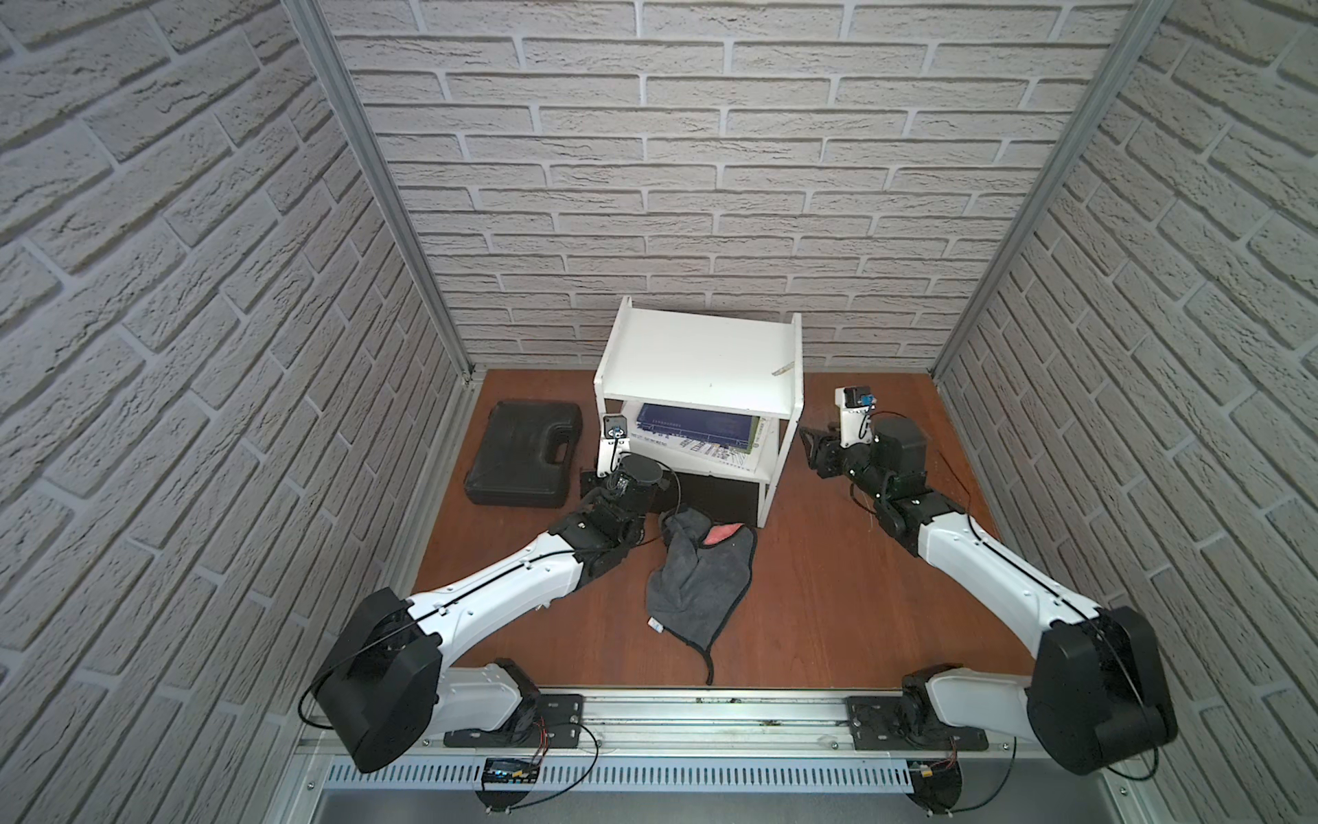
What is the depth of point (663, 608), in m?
0.849
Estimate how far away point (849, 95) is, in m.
0.802
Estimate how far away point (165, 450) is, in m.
0.527
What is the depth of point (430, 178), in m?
0.910
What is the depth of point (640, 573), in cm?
89.4
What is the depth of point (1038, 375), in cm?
92.4
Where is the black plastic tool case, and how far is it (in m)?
(500, 455), 1.002 m
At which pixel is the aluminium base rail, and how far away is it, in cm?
(664, 744), 74.5 cm
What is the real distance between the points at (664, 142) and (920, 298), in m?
0.650
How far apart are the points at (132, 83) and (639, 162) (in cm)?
62.3
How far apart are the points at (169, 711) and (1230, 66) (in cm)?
144.0
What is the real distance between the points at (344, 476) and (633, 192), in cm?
70.3
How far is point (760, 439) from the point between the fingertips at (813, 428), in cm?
9.3
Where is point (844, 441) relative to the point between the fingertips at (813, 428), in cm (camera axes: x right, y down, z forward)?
1.6, 1.8, -10.8
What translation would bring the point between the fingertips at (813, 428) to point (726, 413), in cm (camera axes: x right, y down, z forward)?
-16.5, -2.4, -14.8
